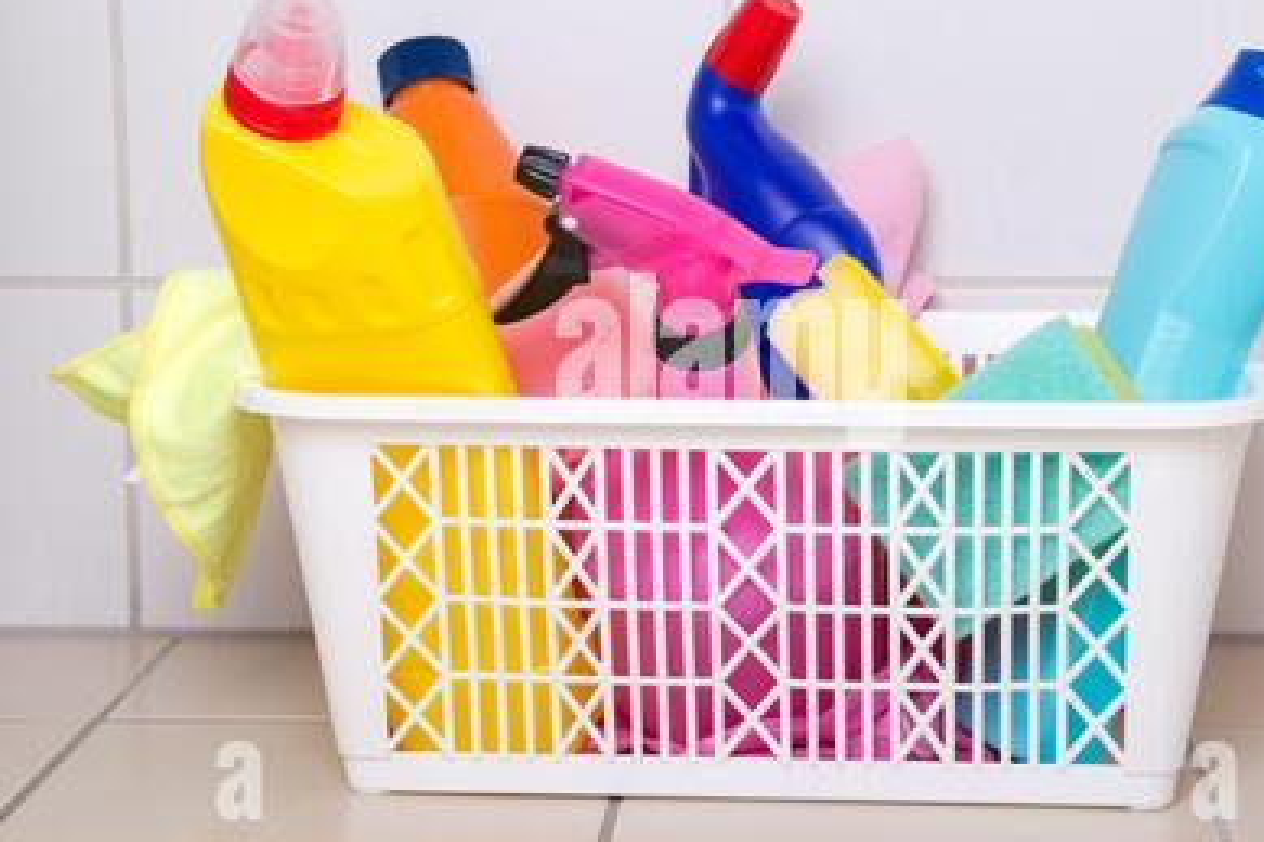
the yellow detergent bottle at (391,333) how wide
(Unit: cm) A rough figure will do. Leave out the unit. 8
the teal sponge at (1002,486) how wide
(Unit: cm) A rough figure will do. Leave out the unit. 8
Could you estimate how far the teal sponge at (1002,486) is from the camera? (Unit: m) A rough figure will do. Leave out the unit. 1.04
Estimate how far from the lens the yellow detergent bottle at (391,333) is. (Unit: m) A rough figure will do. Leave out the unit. 1.05
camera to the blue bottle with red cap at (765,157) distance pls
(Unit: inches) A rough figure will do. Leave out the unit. 45
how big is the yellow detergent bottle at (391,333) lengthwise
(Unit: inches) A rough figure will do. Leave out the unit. 11
